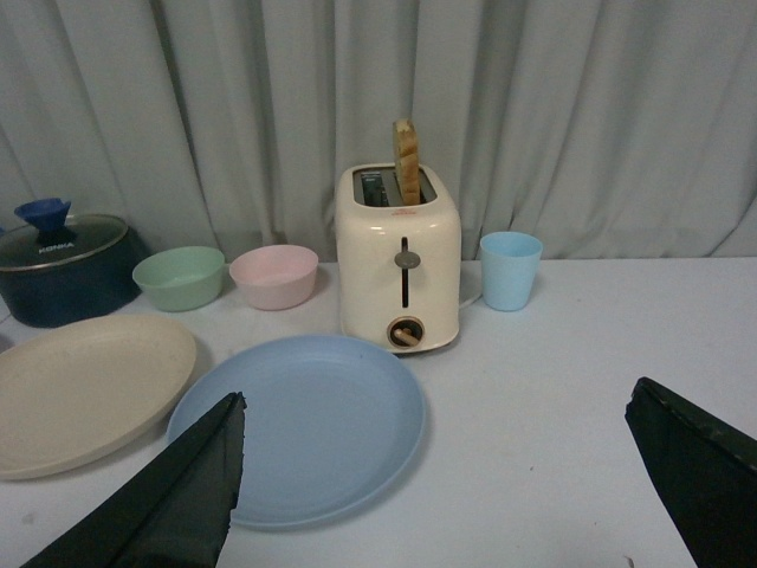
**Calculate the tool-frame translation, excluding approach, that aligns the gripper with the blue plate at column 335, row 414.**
It's 5.0 cm left and 25.4 cm down.

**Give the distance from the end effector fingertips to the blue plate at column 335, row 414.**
Estimated at 35.8 cm.

